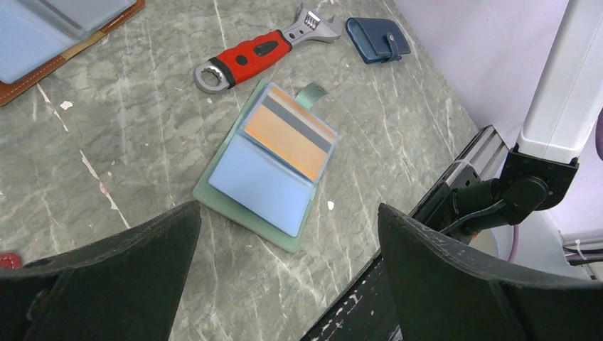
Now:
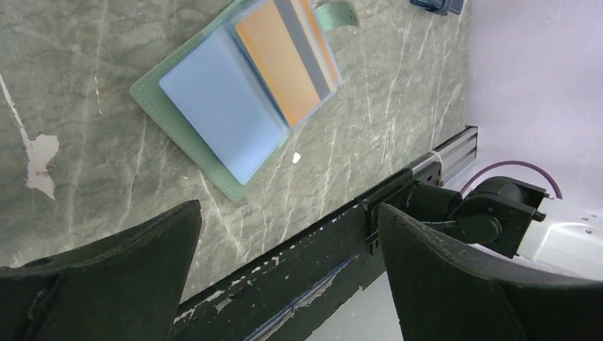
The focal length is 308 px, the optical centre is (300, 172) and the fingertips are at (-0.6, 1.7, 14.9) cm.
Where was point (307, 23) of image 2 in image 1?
[293, 109]
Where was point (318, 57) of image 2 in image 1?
[312, 127]
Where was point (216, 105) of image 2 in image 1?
[251, 184]
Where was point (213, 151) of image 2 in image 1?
[262, 218]
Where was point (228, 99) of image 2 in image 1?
[258, 177]
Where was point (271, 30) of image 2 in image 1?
[270, 123]
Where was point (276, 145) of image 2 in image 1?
[309, 199]
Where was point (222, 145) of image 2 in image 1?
[267, 210]
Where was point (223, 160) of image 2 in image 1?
[272, 221]
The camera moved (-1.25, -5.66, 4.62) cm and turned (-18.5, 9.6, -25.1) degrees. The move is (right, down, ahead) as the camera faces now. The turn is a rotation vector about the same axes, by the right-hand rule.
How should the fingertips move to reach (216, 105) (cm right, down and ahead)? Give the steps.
In image 1: (251, 184)
Lens distortion: small
Corrected for the turn = (251, 184) rotated by (18.5, -9.6, 25.1) degrees = (216, 47)
Parallax in y = 47 - 105 = -58 px
Pixels from centre = 47 - 172 = -125 px
Depth = (focal length * move down - pixels from centre * move ahead) / parallax = (308 * (-5.66) - (-125) * 4.62) / (-58) = (-1743.28 - (-577.5)) / (-58) = -1165.78 / (-58) = 20.1 cm
Right of the camera = (x - centre x) * depth / focal length = (216 - 300) * 20.1 / 308 = -5.5 cm
Down from the camera = (y - centre y) * depth / focal length = (105 - 172) * 20.1 / 308 = -4.4 cm
Offset = (right, down, depth) - fingertips = (-5.5, -4.4, 20.1) - (-0.6, 1.7, 14.9) = (-4.9, -6.1, 5.2) cm
Between the fingers? no
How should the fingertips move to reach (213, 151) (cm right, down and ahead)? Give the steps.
In image 1: (262, 218)
Lens distortion: small
Corrected for the turn = (262, 218) rotated by (18.5, -9.6, 25.1) degrees = (214, 87)
Parallax in y = 87 - 151 = -64 px
Pixels from centre = 87 - 172 = -85 px
Depth = (focal length * move down - pixels from centre * move ahead) / parallax = (308 * (-5.66) - (-85) * 4.62) / (-64) = (-1743.28 - (-392.7)) / (-64) = -1350.58 / (-64) = 21.1 cm
Right of the camera = (x - centre x) * depth / focal length = (213 - 300) * 21.1 / 308 = -6.0 cm
Down from the camera = (y - centre y) * depth / focal length = (151 - 172) * 21.1 / 308 = -1.4 cm
Offset = (right, down, depth) - fingertips = (-6.0, -1.4, 21.1) - (-0.6, 1.7, 14.9) = (-5.4, -3.1, 6.2) cm
Between the fingers? no
